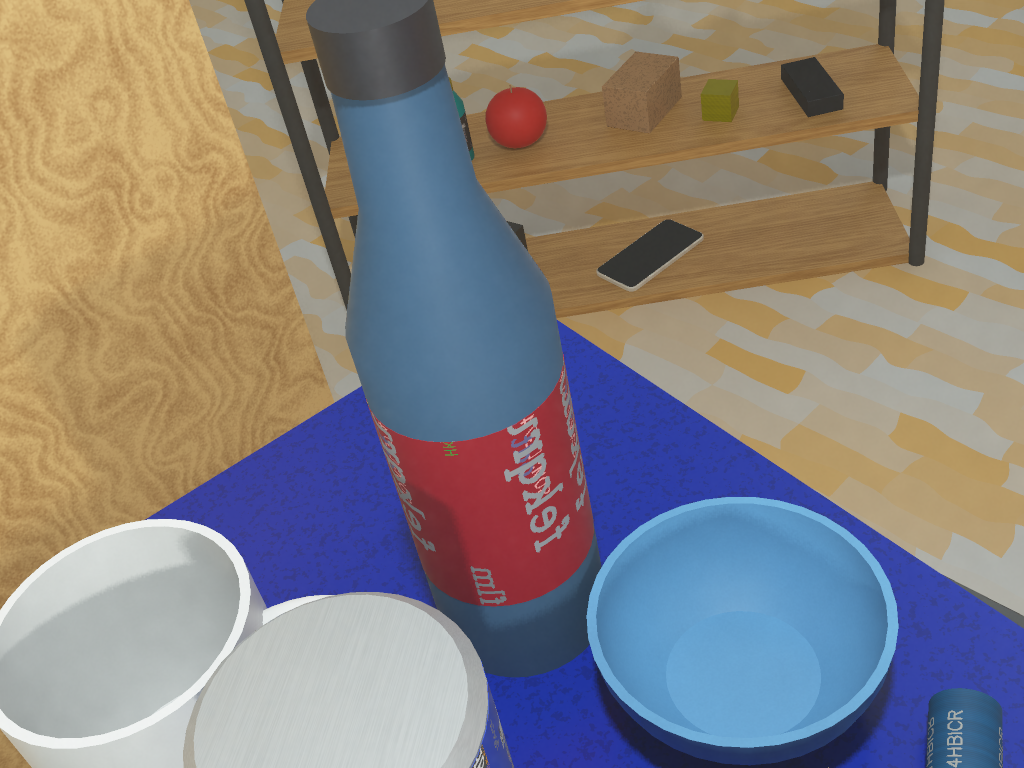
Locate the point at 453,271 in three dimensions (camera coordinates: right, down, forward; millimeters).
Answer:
(-15, -29, 310)

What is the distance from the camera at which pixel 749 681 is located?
39.1cm

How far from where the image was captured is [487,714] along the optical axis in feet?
0.919

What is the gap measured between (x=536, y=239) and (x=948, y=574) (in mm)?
816

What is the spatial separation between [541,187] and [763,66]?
1.457 feet

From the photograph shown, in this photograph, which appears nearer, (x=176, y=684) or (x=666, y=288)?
(x=176, y=684)

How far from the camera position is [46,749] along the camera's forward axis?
31.8 cm

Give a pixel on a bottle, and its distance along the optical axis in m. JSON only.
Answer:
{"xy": [457, 350], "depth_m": 0.317}

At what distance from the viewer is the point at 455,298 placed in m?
0.312

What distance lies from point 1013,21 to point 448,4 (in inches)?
46.30

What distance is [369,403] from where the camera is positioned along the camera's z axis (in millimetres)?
348

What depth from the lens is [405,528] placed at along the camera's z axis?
471mm

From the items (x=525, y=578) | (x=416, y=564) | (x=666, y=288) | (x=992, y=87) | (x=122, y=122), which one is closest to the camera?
(x=525, y=578)

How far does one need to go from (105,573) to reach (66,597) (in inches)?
0.53

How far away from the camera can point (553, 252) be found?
5.904 feet

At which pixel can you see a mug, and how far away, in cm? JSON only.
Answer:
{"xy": [123, 643], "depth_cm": 39.8}

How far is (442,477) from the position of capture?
34.7 centimetres

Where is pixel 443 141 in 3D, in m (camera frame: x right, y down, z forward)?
(-0.017, -0.059, 0.295)

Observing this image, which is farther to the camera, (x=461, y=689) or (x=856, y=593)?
(x=856, y=593)
